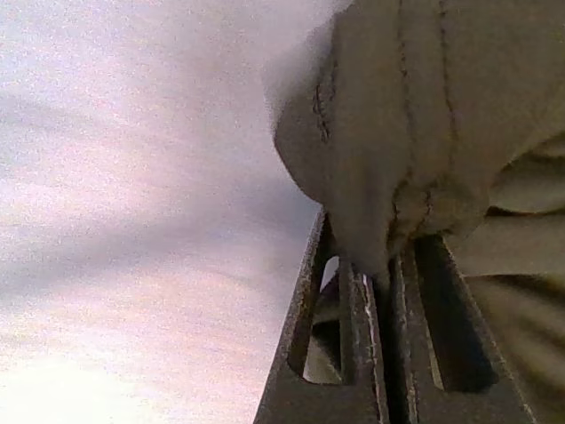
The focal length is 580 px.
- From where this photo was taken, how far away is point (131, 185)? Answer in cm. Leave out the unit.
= 16.0
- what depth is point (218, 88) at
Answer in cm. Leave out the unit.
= 16.2
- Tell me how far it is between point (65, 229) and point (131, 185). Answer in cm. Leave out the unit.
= 2.1
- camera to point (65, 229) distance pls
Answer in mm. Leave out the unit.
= 156
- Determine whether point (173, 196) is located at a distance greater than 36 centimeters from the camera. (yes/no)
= No.
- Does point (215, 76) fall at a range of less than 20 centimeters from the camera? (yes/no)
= Yes.
